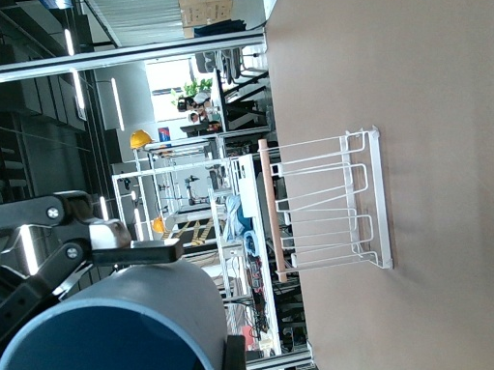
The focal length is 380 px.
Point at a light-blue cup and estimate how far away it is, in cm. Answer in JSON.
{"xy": [135, 330], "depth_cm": 20.8}
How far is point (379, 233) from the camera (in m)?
0.627
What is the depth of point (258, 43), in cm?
129.2
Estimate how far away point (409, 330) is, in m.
0.606
